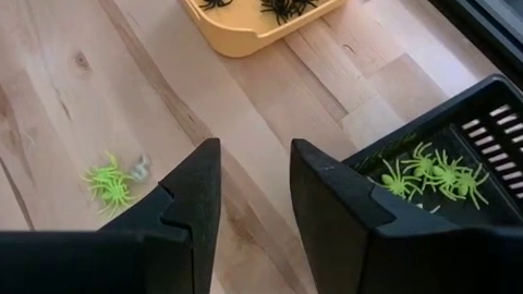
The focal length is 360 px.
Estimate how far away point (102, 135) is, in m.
0.259
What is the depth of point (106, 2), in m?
0.300
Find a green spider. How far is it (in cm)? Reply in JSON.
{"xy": [106, 179], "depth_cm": 24.4}
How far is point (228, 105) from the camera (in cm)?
26.9
